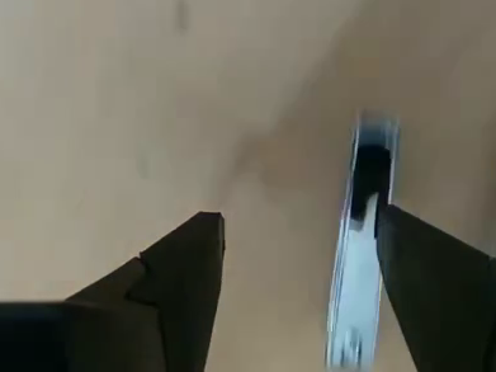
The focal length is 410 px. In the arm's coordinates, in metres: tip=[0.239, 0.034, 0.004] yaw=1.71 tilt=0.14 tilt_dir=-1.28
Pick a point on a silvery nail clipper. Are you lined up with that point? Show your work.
Silvery nail clipper: at (360, 248)
Where the gripper would land: (301, 190)
Offset right in the image ≈ 0.019 m
Offset up in the image ≈ -0.019 m
Image right, in the arm's axes = (cos(yaw), sin(yaw)) = (cos(1.71), sin(1.71)) = (-0.139, 0.990)
Image up, in the arm's axes = (-sin(yaw), cos(yaw)) = (-0.990, -0.139)
Move = offset right × image right + offset up × image up = 0.019 × (-0.139, 0.990) + (-0.019) × (-0.990, -0.139) = (0.016, 0.021) m
New position = tip + move = (0.239, 0.034) + (0.016, 0.021) = (0.255, 0.055) m
Distance to move = √(0.016² + 0.021²) = 0.026 m
Lined up (within 0.02 m)? 0.026 ≥ 0.02, so no
